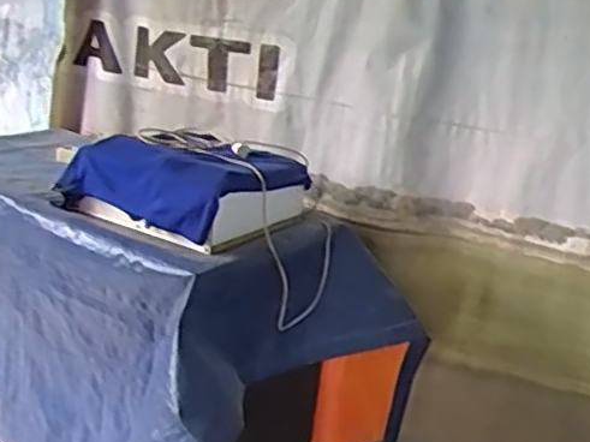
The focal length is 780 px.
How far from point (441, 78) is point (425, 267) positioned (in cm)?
52.8

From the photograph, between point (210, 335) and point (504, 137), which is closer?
point (210, 335)

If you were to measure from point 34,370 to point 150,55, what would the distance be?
1.12 m

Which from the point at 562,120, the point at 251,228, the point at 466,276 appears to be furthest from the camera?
the point at 466,276

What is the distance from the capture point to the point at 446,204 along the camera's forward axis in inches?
85.01

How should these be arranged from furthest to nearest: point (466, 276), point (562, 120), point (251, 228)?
point (466, 276), point (562, 120), point (251, 228)

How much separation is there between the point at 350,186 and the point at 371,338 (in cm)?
43.5

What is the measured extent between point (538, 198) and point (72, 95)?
1682 millimetres

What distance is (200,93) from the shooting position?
246.0 cm

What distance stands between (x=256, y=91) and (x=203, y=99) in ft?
0.61

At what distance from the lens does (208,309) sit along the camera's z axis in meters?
1.52

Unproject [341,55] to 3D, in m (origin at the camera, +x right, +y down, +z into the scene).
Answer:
(0.134, -0.472, 2.226)

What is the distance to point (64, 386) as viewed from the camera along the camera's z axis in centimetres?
184.1

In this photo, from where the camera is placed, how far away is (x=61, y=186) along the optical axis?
71.39 inches

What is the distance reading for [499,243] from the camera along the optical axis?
2131mm

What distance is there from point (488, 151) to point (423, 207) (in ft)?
0.75

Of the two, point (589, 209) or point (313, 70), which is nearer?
point (589, 209)

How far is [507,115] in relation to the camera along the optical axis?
2.03 metres

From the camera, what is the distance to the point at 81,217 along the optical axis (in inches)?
70.82

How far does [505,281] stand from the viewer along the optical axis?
7.053ft

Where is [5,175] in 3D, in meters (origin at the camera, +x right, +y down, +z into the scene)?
(-0.793, -0.123, 2.110)

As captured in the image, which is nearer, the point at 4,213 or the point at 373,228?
the point at 4,213

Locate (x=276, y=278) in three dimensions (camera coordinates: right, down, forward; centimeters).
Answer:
(-4.0, 12.5, 169.5)
